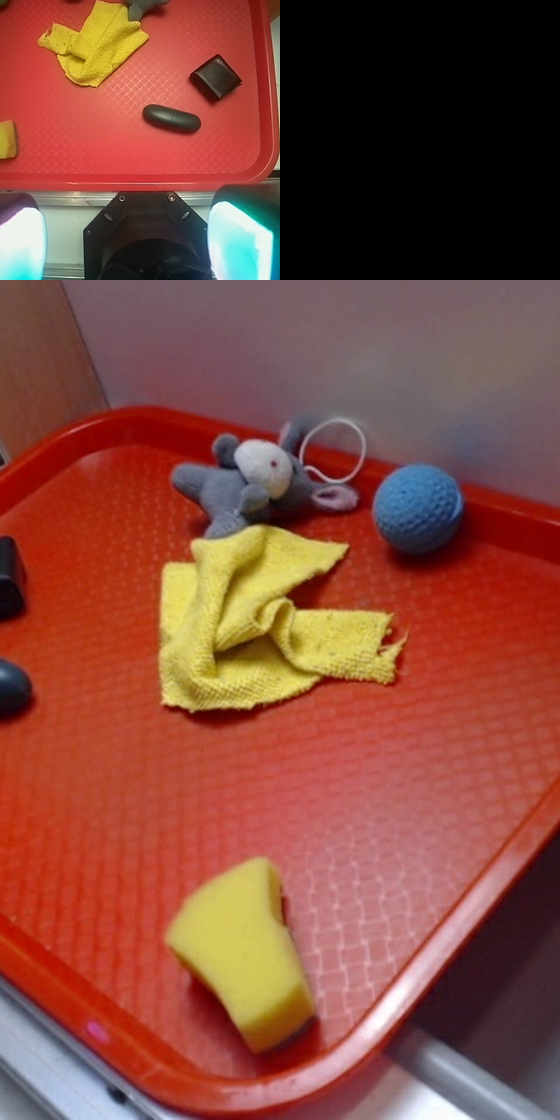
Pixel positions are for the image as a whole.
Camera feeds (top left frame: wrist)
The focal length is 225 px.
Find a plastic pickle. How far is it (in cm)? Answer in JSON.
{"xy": [171, 118], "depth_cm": 28.2}
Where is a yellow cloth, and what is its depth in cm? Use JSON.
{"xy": [95, 46], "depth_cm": 28.6}
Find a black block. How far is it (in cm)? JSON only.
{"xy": [215, 78], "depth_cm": 27.8}
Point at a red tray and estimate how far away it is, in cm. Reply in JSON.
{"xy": [117, 168], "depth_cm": 29.5}
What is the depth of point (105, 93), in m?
0.302
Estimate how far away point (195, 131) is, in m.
0.290
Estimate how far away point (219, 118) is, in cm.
29.7
